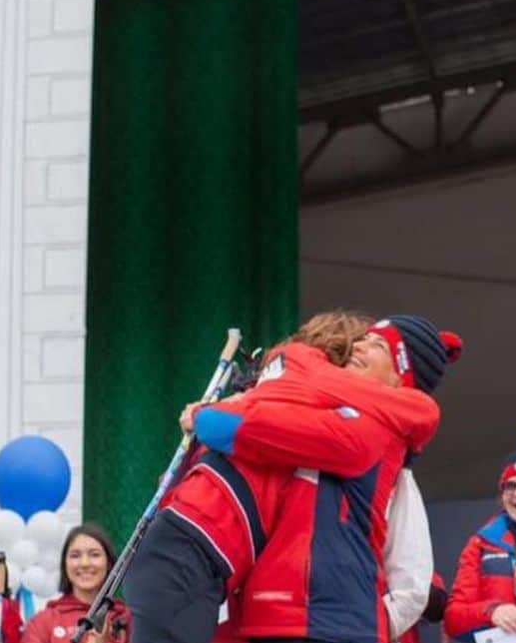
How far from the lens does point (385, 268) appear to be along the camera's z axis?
415 inches

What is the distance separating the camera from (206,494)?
2.85 m

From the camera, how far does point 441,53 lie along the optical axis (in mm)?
10223

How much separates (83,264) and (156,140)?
2.12m

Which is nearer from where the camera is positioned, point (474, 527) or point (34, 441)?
point (34, 441)

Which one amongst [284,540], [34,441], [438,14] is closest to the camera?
[284,540]

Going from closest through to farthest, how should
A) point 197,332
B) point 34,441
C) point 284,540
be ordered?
point 284,540 < point 34,441 < point 197,332

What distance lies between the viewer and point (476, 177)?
1065 centimetres

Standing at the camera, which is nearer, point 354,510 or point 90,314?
point 354,510

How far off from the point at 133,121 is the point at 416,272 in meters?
2.95

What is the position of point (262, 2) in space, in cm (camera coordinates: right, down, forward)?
(3, -148, 820)

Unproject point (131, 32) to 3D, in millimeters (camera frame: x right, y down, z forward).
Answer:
(-589, -1348, 8248)

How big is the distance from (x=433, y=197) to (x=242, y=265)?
2.94 metres

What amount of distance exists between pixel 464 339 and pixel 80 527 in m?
5.93

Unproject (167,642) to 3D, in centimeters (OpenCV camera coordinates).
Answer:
(-15, 51, 275)

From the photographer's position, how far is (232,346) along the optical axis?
3.24 m

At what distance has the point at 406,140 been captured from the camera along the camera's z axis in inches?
423

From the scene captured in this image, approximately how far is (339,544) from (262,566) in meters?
0.13

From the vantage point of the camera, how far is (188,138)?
8070mm

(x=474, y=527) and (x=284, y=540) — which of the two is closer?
(x=284, y=540)

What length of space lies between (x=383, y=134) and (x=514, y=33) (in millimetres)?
1027

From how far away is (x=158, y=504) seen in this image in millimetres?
2971

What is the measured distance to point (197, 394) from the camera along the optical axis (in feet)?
25.0
